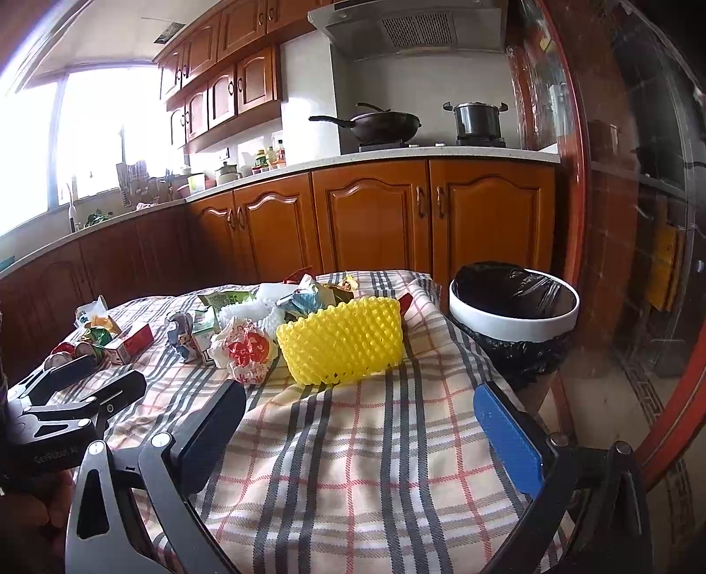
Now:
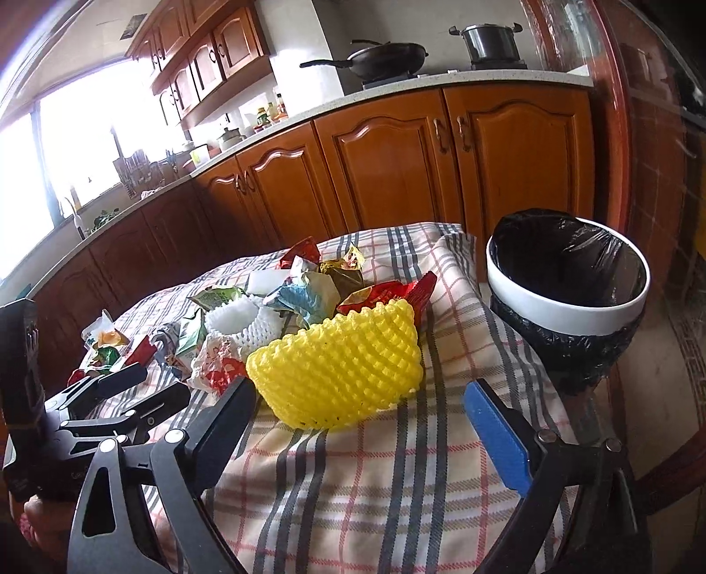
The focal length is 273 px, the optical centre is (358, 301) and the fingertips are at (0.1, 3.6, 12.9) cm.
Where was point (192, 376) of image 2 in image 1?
[213, 347]
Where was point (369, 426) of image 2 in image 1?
[365, 385]
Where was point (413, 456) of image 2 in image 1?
[399, 405]
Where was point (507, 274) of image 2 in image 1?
[464, 301]
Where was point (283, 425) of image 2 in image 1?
[292, 386]
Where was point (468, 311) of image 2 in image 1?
[434, 321]
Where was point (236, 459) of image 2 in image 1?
[251, 410]
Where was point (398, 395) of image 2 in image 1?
[386, 364]
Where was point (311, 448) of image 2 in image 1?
[320, 398]
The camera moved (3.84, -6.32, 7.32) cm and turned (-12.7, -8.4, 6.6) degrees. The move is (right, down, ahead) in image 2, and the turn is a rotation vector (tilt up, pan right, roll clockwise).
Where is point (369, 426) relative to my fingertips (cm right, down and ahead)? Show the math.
Same point in image 1: (365, 385)
Lens distortion: small
Without the rotation = (365, 385) rotated by (12.7, 8.4, -6.6) degrees = (410, 319)
Shift in y = 319 - 426 = -107 px
Pixels from centre = 319 - 301 = 18 px
Depth = (focal length × move down - pixels from centre × move ahead) / shift = (273 × (-6.32) - 18 × 7.32) / (-107) = (-1725.36 - 131.76) / (-107) = -1857.12 / (-107) = 17.4 cm
Right of the camera ≈ 0.7 cm
Down from the camera ≈ 8.6 cm
From the fingertips = (right, down, depth) - fingertips = (0.7, 8.6, 17.4) - (0.1, 3.6, 12.9) = (0.6, 5.0, 4.5) cm
Would closing now pinch that exact spot? no
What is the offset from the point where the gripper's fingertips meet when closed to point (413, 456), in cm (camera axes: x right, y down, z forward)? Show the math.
Same point in image 1: (399, 405)
Lens distortion: too large to triangulate
Depth by eye ≈ 14.5 cm
Right of the camera ≈ 3.4 cm
Down from the camera ≈ 9.5 cm
From the fingertips = (right, down, depth) - fingertips = (3.4, 9.5, 14.5) - (0.1, 3.6, 12.9) = (3.3, 5.9, 1.6) cm
Would closing now pinch that exact spot? no
